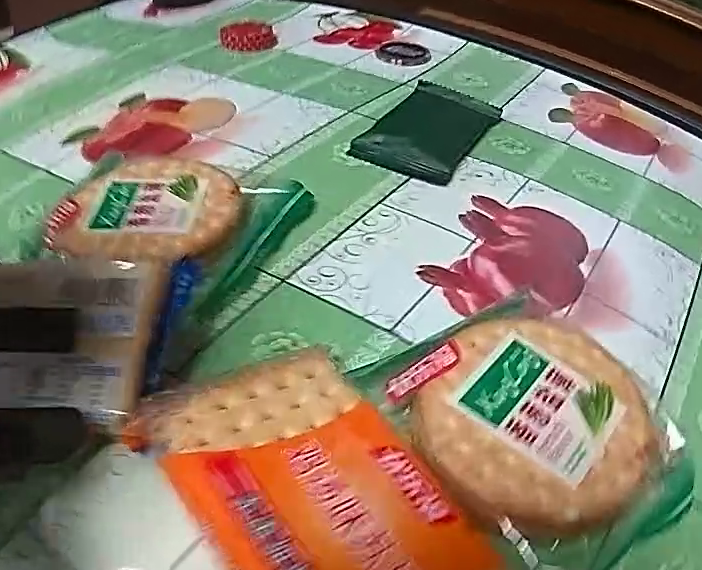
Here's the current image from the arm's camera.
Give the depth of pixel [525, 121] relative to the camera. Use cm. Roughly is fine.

35cm

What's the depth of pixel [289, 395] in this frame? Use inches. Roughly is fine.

6in

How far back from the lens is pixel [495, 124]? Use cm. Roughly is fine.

34cm

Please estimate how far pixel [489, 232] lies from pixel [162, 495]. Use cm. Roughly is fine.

17cm

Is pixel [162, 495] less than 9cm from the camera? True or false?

False

